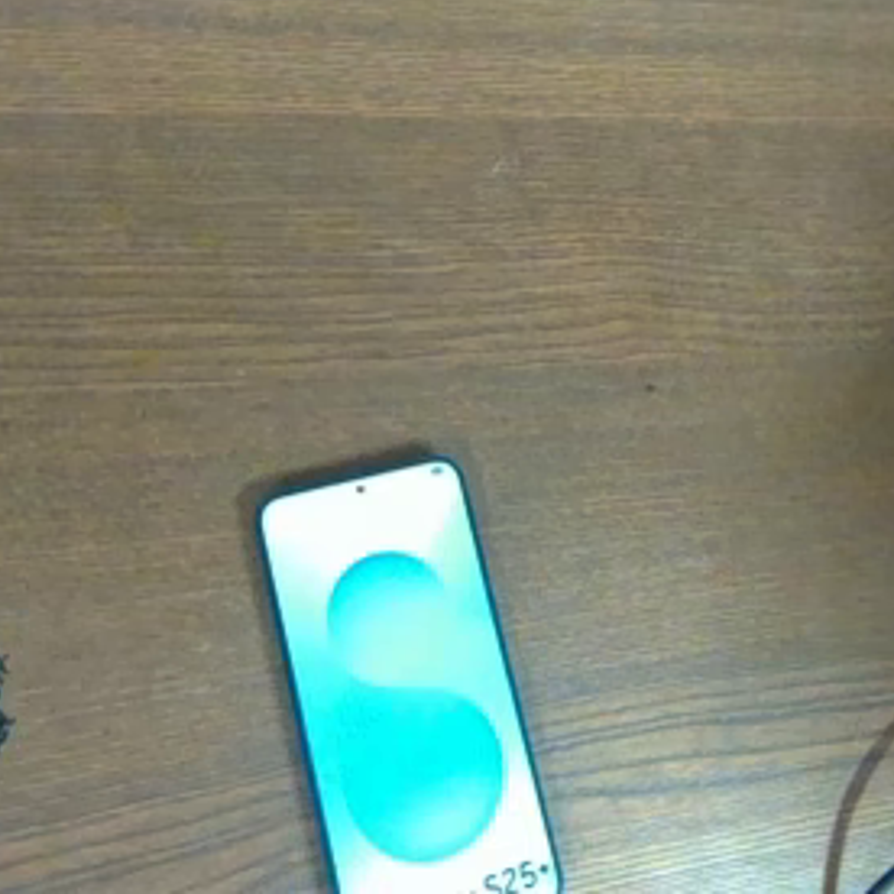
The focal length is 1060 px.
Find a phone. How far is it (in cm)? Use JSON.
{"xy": [390, 636], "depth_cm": 36.4}
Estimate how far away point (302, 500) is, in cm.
36.8
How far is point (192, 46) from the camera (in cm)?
40.9
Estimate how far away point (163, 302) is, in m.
0.38
